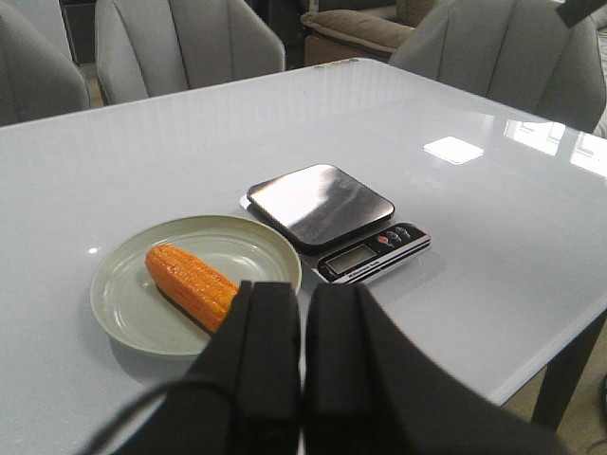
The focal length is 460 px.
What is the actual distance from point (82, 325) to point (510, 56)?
1.068 metres

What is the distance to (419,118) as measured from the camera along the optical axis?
0.865 meters

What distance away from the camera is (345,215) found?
0.526 meters

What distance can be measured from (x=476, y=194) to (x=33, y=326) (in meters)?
0.546

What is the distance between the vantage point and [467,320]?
452 mm

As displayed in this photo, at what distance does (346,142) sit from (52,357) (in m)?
0.525

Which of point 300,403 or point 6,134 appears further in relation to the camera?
point 6,134

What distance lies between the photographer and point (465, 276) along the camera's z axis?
50.5cm

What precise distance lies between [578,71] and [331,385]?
1.139 metres

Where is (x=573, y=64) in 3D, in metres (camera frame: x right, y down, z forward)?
(0.579, -0.305, 1.010)

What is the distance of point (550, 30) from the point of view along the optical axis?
1028mm

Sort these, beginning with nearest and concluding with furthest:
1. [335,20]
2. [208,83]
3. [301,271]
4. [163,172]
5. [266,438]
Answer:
[266,438]
[301,271]
[163,172]
[208,83]
[335,20]

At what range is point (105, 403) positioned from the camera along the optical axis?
0.368m

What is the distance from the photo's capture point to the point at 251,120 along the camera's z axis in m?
0.838

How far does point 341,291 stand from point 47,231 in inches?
21.29

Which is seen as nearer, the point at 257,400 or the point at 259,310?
the point at 257,400

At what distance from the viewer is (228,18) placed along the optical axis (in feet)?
3.983

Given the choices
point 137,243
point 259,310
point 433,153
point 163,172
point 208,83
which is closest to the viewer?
point 259,310

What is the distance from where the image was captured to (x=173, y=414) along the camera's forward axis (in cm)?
6.7

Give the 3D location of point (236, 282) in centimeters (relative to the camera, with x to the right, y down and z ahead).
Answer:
(-6.9, 7.8, 47.2)

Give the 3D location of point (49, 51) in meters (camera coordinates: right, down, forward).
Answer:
(-0.526, -0.320, 0.968)

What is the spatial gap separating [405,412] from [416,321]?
0.404m

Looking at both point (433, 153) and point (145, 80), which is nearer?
point (433, 153)
